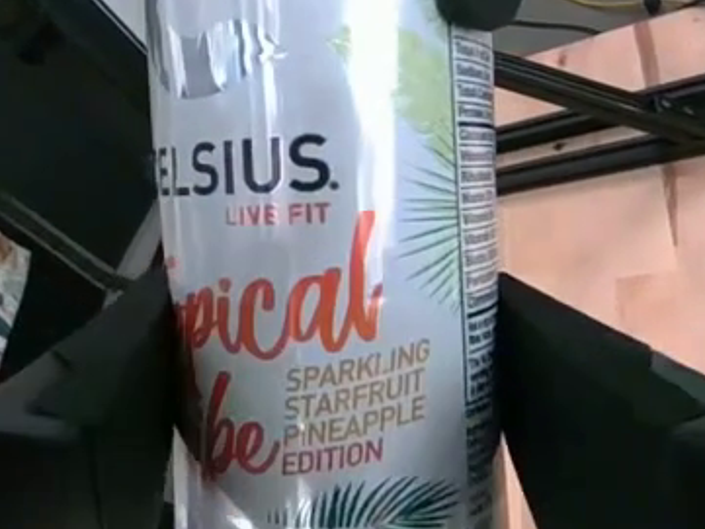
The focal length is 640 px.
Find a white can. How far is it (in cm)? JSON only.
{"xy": [323, 90], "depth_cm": 7.9}
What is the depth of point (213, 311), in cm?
8.4
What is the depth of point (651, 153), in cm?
53.5
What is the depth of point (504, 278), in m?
0.100
